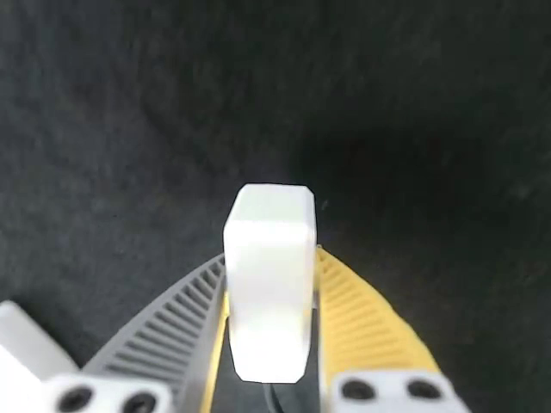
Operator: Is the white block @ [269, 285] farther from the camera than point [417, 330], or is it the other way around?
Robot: point [417, 330]
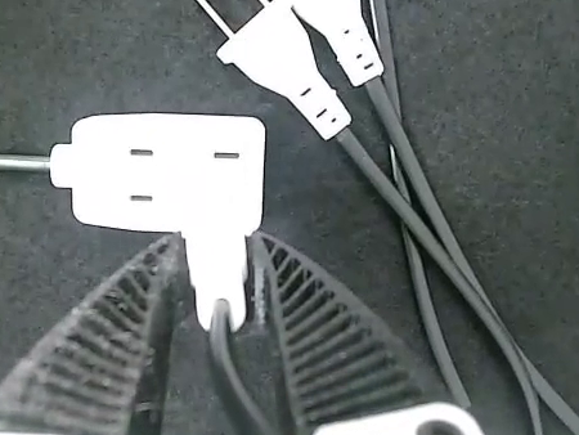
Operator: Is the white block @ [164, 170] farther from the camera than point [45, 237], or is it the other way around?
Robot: point [45, 237]
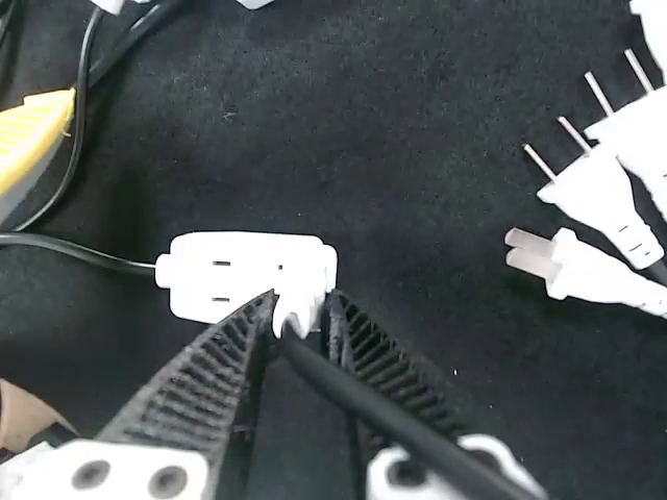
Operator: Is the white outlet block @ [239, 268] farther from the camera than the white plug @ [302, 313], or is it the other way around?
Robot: the white outlet block
